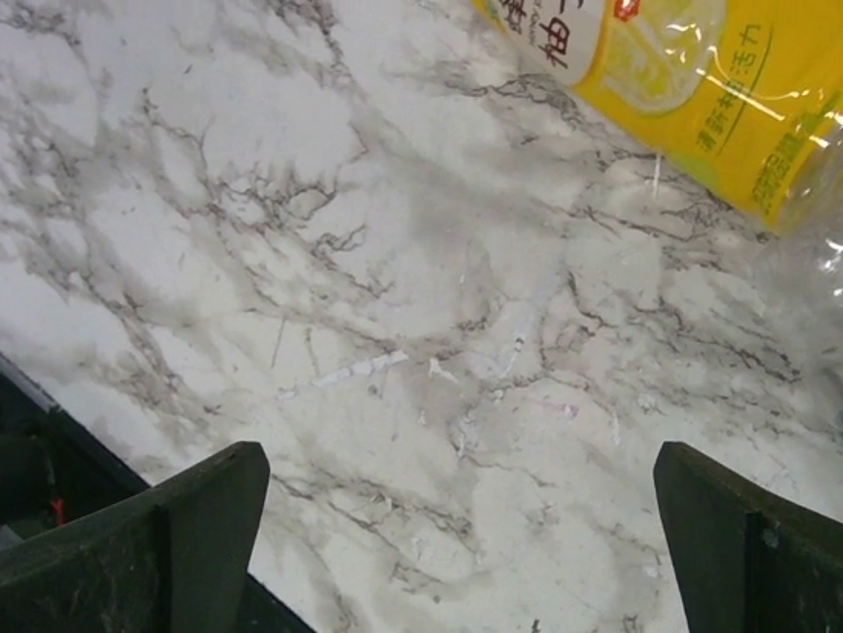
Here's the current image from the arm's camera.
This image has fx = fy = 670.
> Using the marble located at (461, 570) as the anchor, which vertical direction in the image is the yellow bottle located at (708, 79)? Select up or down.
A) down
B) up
B
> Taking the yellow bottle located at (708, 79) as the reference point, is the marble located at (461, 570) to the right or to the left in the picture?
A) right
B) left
B
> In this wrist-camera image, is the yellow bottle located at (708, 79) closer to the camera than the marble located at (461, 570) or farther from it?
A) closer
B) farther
A
